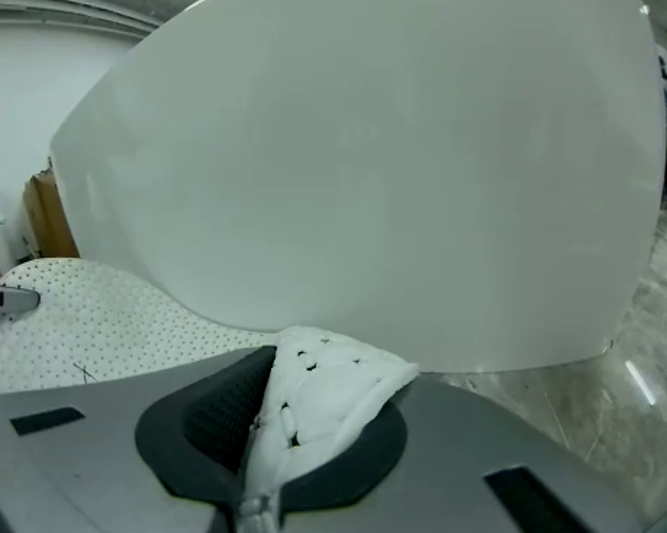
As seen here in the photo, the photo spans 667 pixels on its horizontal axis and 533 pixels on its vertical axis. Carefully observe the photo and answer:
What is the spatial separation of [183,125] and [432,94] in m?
0.29

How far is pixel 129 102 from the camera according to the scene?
0.608 ft

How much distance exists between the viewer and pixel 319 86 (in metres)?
0.17

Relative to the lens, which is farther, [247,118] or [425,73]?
[247,118]

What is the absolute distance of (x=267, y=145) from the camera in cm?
20.6

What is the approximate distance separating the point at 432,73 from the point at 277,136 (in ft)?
0.54

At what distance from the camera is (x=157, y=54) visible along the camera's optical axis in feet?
0.49

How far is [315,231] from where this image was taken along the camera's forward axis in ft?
0.81

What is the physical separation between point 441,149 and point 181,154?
30.7 cm

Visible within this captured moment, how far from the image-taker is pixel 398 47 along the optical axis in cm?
14.4

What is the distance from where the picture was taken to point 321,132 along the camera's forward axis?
7.62 inches

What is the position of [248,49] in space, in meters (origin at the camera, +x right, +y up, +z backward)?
(-0.078, 0.226, -0.153)

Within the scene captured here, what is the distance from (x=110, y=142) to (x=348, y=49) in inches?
16.01

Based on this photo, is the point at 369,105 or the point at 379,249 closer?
the point at 369,105

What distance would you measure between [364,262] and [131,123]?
402 mm

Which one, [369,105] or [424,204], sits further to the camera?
[424,204]

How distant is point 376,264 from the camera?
0.26 m

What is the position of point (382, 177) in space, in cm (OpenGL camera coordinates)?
(5.0, 8.7, -20.9)

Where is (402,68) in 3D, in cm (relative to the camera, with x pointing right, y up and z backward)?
(7.2, 17.4, -15.4)

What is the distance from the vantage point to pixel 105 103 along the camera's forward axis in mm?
185

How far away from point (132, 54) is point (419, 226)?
46.6 cm
